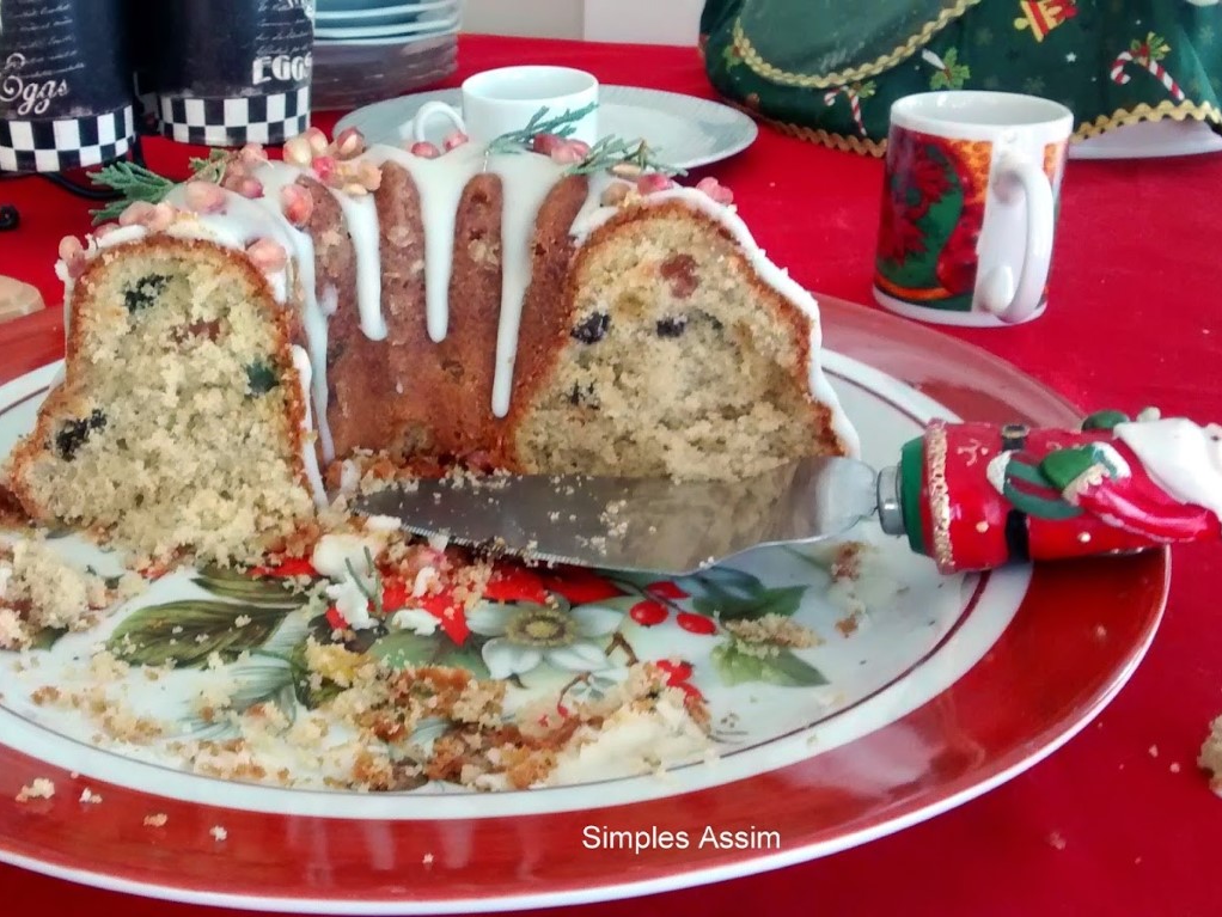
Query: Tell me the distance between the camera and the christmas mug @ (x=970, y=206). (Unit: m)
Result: 0.645 m
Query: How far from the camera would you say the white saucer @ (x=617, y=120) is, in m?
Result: 0.839 m
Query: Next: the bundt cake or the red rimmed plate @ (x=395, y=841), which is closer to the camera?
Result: the red rimmed plate
